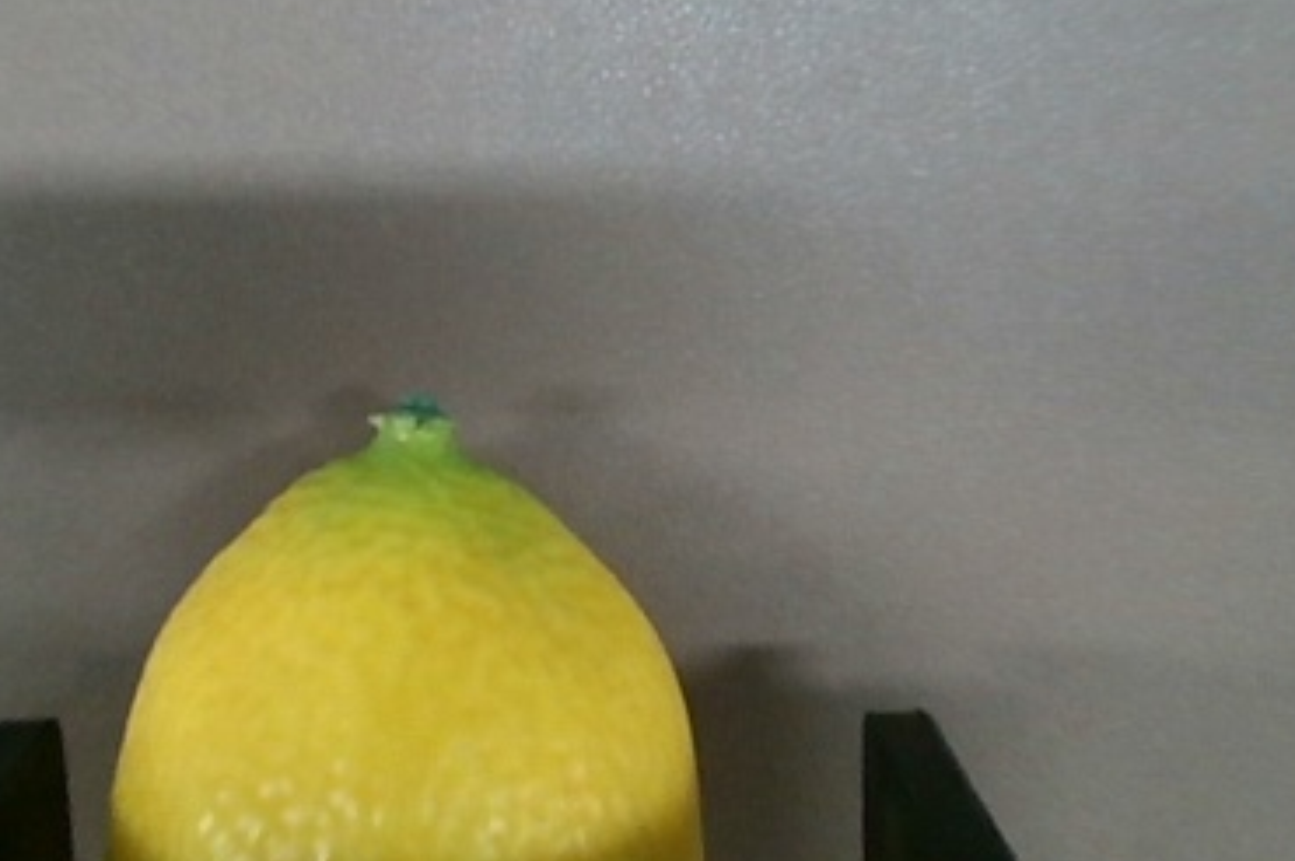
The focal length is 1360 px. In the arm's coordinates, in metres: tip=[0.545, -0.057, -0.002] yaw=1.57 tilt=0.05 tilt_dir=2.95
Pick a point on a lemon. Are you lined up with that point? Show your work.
Lemon: at (404, 852)
Where the gripper would land: (469, 736)
Gap right in the image ≈ -0.003 m
Gap up in the image ≈ 0.011 m (as if seen from straight overhead; perspective puts the point's pixel below the landing spot)
Image right, in the arm's axes = (cos(yaw), sin(yaw)) = (cos(1.57), sin(1.57)) = (0.001, 1.000)
Image up, in the arm's axes = (-sin(yaw), cos(yaw)) = (-1.000, 0.001)
Move = gap right * image right + gap up * image up = -0.003 * (0.001, 1.000) + 0.011 * (-1.000, 0.001) = (-0.011, -0.003) m
Goal = tip + move = (0.545, -0.057) + (-0.011, -0.003) = (0.534, -0.060) m
Distance to move = sqrt((-0.011)^2 + (-0.003)^2) = 0.011 m
Lined up (within 0.02 m)? 0.011 < 0.02, so yes
